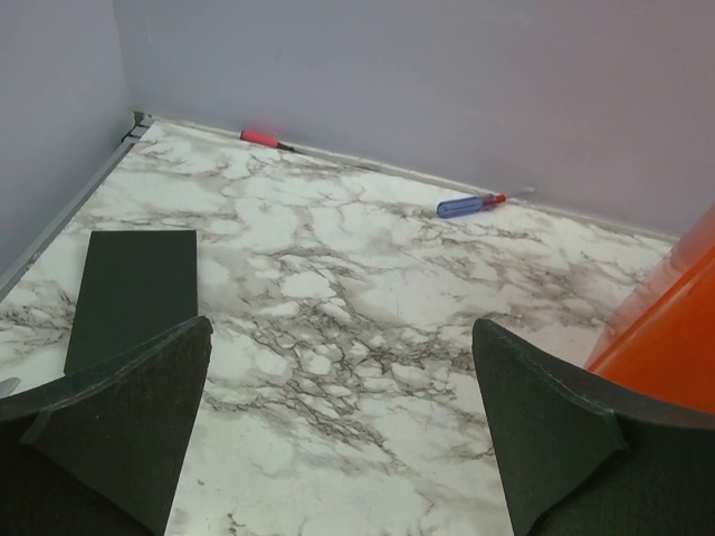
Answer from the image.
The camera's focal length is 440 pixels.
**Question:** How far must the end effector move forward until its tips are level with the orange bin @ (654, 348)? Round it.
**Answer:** about 10 centimetres

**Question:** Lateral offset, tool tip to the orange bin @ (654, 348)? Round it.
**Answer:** 25 centimetres to the right

